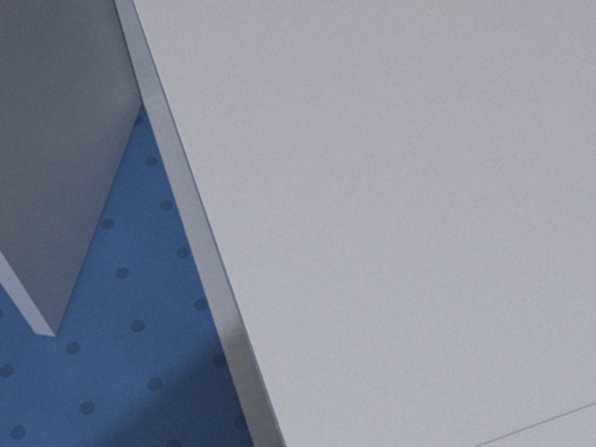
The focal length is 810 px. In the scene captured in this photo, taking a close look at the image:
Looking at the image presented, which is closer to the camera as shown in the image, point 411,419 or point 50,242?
point 411,419

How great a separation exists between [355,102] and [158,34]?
7.4cm

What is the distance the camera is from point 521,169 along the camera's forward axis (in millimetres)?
240

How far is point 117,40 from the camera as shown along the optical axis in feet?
1.907

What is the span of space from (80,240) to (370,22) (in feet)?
1.124

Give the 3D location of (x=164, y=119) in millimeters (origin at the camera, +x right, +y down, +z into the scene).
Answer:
(-104, -81, 628)

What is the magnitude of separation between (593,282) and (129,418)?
1.182ft

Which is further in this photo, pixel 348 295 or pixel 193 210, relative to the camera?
pixel 193 210

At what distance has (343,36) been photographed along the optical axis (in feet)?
0.897

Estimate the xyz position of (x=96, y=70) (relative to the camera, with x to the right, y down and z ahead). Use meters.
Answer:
(-0.137, -0.104, 0.549)

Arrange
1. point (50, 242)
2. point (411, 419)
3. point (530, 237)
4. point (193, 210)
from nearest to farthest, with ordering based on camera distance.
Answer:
point (411, 419)
point (530, 237)
point (50, 242)
point (193, 210)

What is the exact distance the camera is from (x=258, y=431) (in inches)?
19.21

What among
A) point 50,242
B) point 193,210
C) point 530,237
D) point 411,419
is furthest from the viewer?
point 193,210

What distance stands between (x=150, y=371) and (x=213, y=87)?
1.003 feet

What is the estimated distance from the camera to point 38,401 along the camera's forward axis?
0.516 meters

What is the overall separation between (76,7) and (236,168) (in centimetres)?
31.1

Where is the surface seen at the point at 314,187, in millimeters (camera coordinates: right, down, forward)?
(5, -11, 239)

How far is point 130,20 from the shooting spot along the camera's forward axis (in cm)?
57.5

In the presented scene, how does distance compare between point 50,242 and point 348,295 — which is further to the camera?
point 50,242

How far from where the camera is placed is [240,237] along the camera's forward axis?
9.05 inches

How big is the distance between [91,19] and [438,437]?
41.9 cm

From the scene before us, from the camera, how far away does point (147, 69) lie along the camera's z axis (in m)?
0.617

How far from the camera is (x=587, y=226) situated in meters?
0.228
